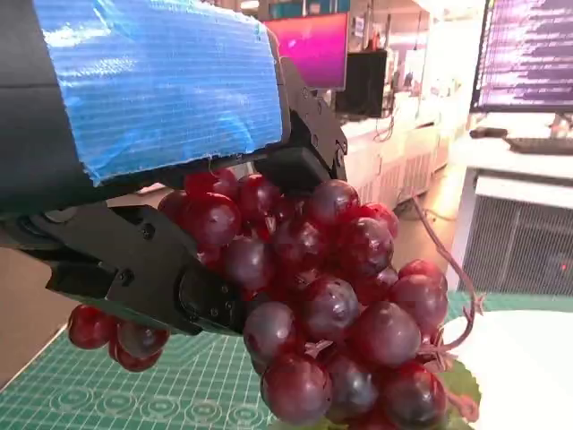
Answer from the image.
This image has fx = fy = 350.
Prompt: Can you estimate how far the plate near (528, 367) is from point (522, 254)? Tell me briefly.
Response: Approximately 40.8 in.

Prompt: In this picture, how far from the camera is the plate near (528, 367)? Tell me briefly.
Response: 10.2 in or so.

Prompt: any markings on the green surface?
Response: Yes, it has a grid of lines with a row of concentric circles.

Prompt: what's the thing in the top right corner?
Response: It's a monitor with lines of text on a dark screen.

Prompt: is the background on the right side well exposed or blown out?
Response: It's partly blown out, with very bright whites on the right.

